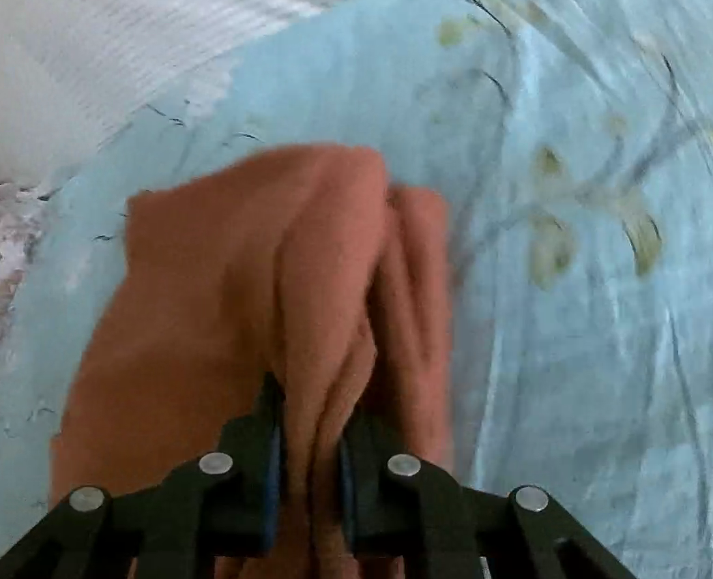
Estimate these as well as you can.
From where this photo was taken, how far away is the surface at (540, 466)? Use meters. Maybe 0.103 meters.
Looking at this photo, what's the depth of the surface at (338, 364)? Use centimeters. The surface at (338, 364) sits about 10.0 centimeters away.
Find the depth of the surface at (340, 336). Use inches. 4.0 inches from the camera.
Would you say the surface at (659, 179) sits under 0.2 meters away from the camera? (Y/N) Y.
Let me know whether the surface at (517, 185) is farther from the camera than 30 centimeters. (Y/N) N.
